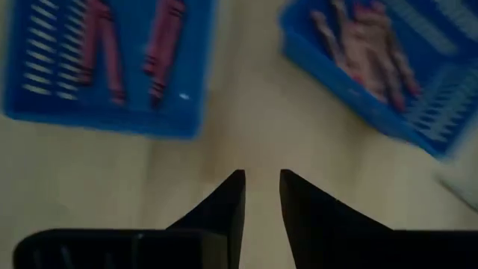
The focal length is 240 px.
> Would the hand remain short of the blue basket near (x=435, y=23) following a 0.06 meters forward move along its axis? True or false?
True.
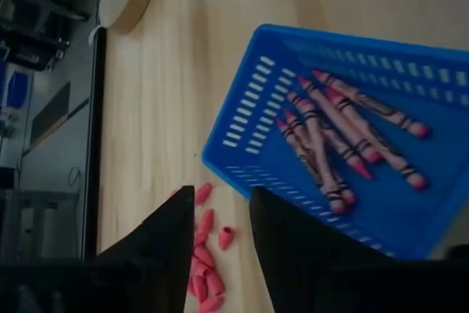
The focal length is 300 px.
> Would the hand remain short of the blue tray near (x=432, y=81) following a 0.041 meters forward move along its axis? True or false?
True.
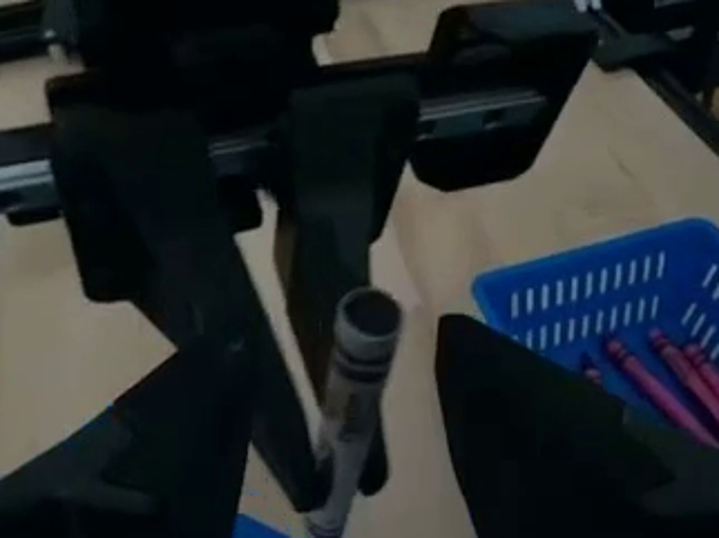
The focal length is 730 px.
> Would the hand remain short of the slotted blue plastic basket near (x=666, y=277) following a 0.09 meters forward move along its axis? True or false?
True.
